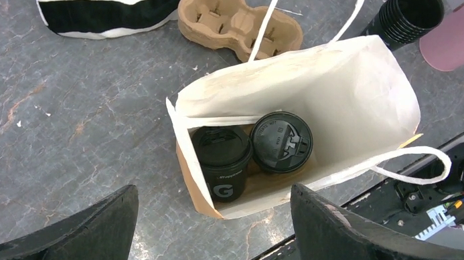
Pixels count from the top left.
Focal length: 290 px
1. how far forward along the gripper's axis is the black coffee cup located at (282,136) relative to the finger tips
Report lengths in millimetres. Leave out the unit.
196
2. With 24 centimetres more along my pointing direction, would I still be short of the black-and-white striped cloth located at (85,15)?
Yes.
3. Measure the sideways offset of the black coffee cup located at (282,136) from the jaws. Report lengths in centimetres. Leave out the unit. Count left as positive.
-9.5
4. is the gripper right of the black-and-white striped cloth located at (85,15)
Yes.
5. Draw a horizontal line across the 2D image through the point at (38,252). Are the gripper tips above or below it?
Above.
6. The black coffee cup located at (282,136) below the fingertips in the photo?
No.
